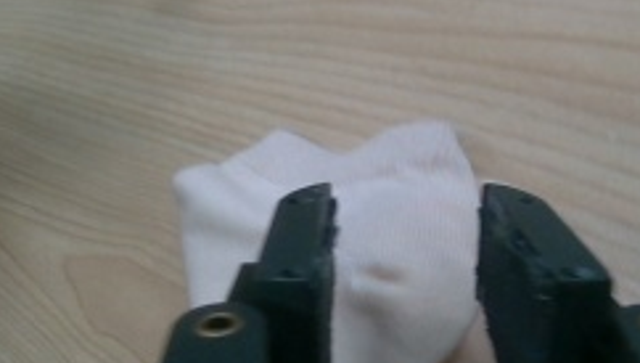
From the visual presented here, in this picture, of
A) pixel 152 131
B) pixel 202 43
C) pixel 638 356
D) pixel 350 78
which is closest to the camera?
pixel 638 356

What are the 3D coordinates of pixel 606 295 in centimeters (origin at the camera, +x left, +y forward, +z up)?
(-3.6, 6.9, -1.4)

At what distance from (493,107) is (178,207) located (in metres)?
0.10

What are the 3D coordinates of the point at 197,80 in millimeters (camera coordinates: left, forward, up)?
(45, 220, 37)

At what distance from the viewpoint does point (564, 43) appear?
168mm

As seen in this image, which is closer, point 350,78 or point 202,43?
point 350,78

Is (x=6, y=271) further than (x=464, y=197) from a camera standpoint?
Yes

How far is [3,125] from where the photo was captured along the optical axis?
0.819ft

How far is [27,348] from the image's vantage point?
6.86 inches

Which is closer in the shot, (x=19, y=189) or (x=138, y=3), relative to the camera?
(x=19, y=189)

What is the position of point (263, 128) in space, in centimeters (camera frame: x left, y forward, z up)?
(1.8, 19.2, 1.7)

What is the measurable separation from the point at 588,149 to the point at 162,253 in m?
0.12

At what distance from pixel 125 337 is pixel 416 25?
13.4 centimetres

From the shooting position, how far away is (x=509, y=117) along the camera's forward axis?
0.16m

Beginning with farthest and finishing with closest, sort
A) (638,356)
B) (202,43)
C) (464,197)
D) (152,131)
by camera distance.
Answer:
(202,43) > (152,131) > (464,197) > (638,356)

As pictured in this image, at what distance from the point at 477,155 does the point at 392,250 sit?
0.162 ft

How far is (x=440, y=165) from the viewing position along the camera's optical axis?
0.15 metres

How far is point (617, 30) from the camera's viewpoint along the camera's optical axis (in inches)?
6.42

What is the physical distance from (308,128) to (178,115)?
0.06 m

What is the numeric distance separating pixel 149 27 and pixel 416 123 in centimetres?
14.2

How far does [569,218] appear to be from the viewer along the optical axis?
0.14 m

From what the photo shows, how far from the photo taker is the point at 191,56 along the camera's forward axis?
9.08 inches

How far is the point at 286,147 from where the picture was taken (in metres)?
0.18
